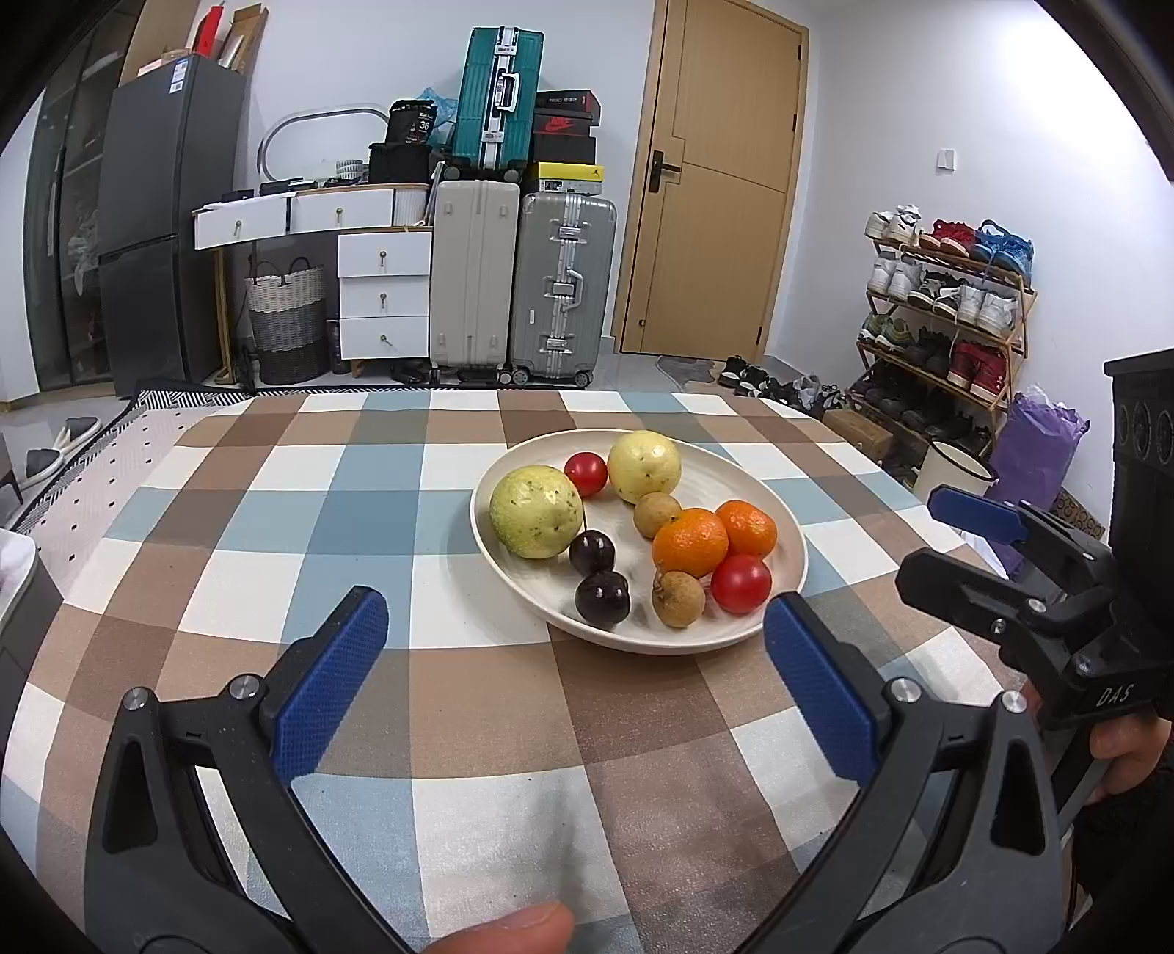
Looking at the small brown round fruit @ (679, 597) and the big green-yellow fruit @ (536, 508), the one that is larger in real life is the big green-yellow fruit.
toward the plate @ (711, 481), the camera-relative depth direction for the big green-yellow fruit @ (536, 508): farther
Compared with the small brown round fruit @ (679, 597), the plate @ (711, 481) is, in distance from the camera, farther.
